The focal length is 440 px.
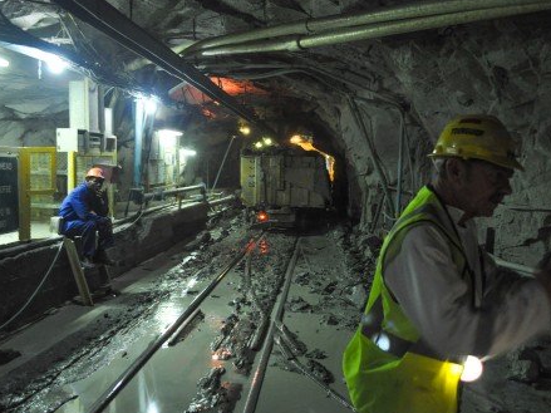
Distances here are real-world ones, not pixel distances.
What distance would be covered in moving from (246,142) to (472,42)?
22.8 m

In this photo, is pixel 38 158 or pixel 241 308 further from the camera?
pixel 38 158

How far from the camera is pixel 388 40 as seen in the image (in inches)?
262

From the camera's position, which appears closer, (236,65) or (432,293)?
(432,293)

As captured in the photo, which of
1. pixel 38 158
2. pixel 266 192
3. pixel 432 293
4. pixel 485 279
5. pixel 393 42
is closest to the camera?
pixel 432 293

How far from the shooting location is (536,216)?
5.56 metres

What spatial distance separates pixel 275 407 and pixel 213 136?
23399mm

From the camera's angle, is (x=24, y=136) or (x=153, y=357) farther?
(x=24, y=136)

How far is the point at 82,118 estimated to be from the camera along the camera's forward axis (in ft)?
38.1

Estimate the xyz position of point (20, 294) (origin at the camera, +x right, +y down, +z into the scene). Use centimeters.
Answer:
(-382, 132, 652)

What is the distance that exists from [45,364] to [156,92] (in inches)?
346

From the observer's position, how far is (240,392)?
4.66 meters

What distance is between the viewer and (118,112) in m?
15.0

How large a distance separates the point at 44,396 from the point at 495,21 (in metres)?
6.33

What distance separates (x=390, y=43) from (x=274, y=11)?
6.85 feet

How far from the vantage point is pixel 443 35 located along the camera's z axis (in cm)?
601

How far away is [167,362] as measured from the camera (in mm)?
5372

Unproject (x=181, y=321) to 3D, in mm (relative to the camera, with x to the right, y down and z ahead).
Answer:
(-1439, 1766, 6646)

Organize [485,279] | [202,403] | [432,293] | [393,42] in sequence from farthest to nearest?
[393,42] → [202,403] → [485,279] → [432,293]

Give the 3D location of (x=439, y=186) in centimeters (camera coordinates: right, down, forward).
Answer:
(76, -9, 204)

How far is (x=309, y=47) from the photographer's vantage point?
22.4 ft

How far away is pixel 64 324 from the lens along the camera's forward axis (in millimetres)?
6595

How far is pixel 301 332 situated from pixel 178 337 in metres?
1.78
